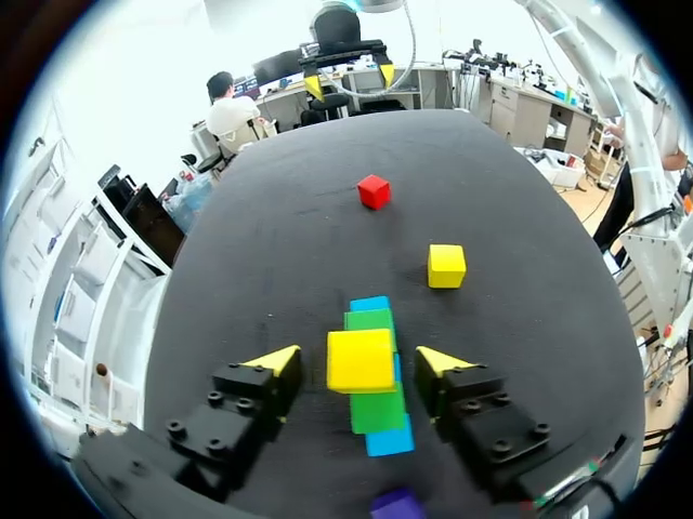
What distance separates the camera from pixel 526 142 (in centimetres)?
129.4

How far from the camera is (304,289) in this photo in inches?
9.38

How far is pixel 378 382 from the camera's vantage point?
0.318ft

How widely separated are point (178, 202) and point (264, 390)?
2008 mm

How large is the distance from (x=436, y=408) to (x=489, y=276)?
0.180 metres

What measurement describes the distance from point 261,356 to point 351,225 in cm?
18.6

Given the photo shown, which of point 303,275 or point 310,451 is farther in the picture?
point 303,275

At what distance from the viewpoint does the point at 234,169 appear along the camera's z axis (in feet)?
1.563

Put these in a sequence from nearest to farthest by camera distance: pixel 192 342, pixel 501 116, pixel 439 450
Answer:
pixel 439 450, pixel 192 342, pixel 501 116

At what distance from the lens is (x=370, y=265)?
243mm

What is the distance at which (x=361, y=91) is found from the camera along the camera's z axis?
2.023 meters

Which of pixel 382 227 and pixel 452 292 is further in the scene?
pixel 382 227

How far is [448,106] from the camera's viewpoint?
2.015 metres

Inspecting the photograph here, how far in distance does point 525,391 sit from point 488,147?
1.436ft

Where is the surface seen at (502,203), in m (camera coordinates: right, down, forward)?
(0.208, -0.087, 0.269)

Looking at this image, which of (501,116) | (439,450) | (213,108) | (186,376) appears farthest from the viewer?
(501,116)

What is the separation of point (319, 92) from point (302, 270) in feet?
0.772

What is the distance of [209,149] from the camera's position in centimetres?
204.7

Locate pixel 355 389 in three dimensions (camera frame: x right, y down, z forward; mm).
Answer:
(-1, 62, 100)

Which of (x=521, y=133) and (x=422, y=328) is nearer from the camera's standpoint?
(x=422, y=328)

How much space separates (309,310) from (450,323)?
138mm

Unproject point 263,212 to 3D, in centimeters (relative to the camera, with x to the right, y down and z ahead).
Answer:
(-14.9, -8.3, 33.6)

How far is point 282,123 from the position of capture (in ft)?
7.371
